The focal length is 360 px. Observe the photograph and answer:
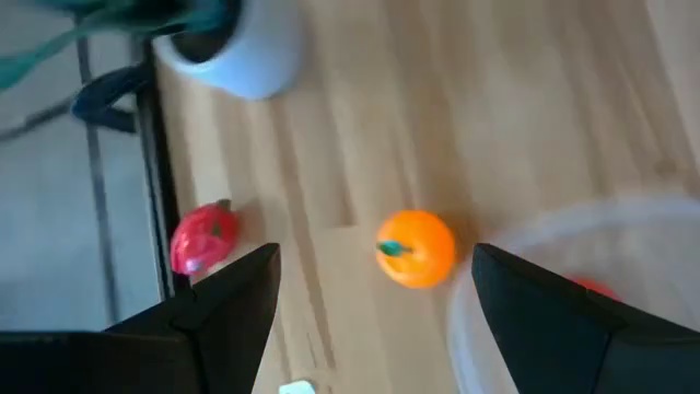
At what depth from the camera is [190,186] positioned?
1.126 feet

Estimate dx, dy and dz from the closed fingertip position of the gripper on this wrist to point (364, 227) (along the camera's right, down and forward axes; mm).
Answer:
(-1, 1, 170)

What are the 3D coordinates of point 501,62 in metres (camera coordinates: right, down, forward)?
(0.105, -0.097, 0.248)

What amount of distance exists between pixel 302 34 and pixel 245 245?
192 mm

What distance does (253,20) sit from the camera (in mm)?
246

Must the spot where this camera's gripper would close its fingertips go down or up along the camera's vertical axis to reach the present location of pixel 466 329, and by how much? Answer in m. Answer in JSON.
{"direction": "down", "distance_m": 0.073}

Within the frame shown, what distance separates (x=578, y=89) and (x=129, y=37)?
41.2cm

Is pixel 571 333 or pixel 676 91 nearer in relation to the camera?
pixel 571 333

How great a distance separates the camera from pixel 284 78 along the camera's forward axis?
0.982ft

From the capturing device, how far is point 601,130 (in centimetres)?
22.5

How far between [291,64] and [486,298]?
0.848 ft

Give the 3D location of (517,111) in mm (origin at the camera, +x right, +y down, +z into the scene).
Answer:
(114, -62, 243)

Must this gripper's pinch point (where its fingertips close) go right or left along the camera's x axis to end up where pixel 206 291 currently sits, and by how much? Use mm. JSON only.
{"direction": "left", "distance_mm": 40}

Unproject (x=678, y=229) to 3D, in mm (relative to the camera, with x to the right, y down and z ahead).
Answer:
(195, 17, 210)

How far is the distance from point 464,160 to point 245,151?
0.625ft

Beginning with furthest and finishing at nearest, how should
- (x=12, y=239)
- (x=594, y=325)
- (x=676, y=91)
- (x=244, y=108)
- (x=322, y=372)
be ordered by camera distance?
(x=12, y=239), (x=244, y=108), (x=322, y=372), (x=676, y=91), (x=594, y=325)

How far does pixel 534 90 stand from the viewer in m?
0.240

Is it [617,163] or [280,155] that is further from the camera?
[280,155]

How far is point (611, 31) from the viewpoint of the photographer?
0.225m

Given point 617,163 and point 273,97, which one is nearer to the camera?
point 617,163

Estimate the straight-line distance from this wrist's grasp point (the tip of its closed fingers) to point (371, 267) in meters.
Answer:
0.171

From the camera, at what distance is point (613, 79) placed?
0.224 metres

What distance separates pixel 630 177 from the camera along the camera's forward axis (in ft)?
0.718

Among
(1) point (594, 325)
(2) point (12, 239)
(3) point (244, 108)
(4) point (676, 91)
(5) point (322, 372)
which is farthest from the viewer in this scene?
(2) point (12, 239)

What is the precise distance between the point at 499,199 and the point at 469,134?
51 mm

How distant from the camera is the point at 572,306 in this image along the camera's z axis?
0.067 metres
